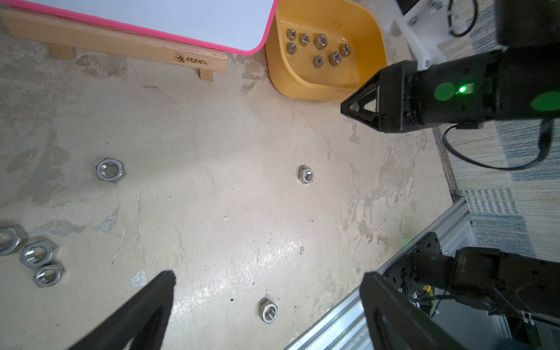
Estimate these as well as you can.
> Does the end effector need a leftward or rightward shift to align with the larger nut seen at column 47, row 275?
Left.
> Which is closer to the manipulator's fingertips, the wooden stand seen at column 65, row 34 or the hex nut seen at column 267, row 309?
The hex nut.
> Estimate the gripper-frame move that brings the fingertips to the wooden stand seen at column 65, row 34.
18.7cm to the left, 11.1cm up and 14.8cm forward.
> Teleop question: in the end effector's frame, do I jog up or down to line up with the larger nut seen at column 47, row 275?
Down.
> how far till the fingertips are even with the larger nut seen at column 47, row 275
6.4cm.
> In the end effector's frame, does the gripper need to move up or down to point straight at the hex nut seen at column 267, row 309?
Down.
